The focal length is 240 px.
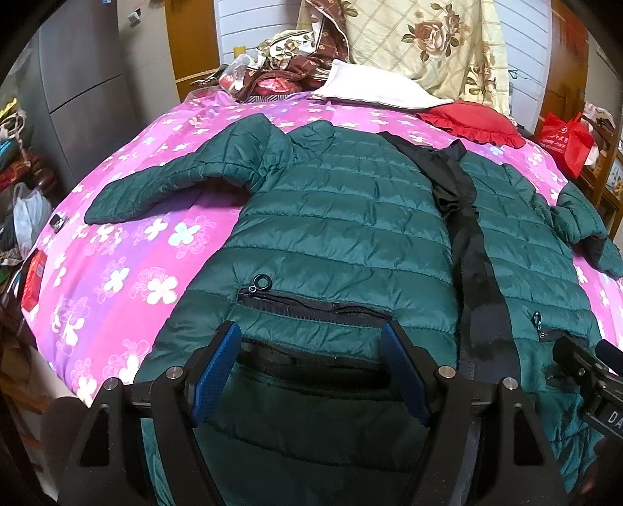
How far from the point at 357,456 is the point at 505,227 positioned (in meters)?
0.293

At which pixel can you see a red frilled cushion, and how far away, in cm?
(471, 121), 47.3 cm

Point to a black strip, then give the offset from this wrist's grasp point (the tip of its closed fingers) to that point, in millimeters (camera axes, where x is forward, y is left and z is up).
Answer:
[463,234], offset (71, -150, 62)

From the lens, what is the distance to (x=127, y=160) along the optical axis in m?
0.453

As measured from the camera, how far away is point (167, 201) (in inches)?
12.14

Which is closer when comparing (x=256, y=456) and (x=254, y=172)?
(x=256, y=456)

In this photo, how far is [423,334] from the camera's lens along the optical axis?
0.457ft

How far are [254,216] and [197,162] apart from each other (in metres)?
0.105

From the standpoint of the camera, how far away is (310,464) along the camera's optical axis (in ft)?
0.303

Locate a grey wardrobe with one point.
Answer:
(90, 86)

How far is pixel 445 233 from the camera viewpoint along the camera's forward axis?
214mm

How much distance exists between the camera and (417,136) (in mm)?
455

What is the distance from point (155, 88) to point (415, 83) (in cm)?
155.5

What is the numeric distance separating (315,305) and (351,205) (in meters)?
0.118

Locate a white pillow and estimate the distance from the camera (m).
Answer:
[374, 88], 0.574 m

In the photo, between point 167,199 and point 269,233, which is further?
point 167,199

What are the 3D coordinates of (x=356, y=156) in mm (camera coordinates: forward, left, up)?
(318, -64, 151)

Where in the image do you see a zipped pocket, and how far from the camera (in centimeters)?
(312, 306), 16.6 centimeters

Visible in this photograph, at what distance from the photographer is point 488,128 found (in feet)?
1.559

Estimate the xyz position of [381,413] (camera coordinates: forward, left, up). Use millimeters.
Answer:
(110, -39, -85)

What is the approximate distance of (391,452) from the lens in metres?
0.093

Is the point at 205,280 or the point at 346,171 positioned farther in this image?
the point at 346,171

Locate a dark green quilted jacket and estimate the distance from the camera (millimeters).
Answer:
(343, 218), 223 millimeters
